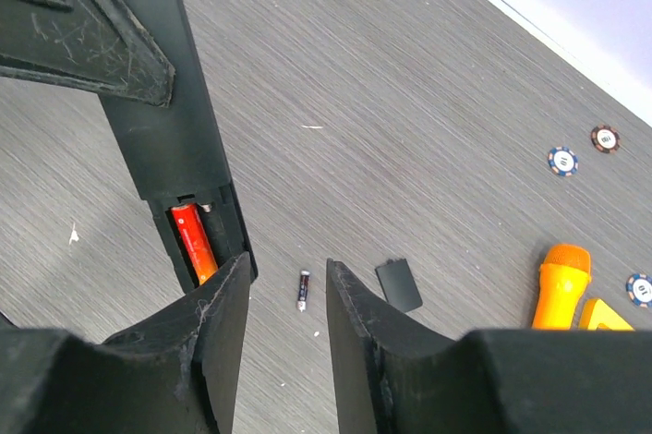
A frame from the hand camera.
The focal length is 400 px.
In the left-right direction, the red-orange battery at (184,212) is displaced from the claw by 4.3 centimeters left.
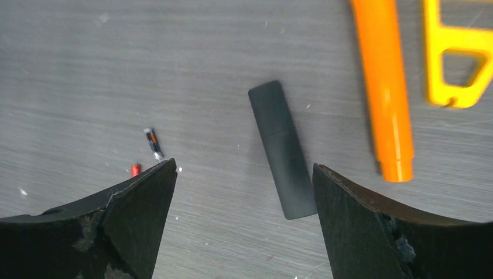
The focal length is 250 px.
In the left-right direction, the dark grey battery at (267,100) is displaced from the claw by 2.5 centimeters right.
